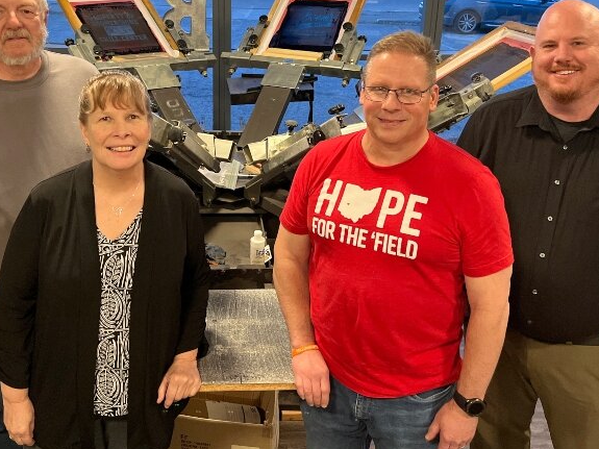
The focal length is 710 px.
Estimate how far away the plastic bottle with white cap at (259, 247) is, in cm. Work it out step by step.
Endpoints: (258, 229), (258, 265)
Real span ≈ 12.4 cm
Apparent span = 265 - 229 = 36 px
Depth = focal length * real span / apparent span = 710 * 12.4 / 36 = 244.6 cm
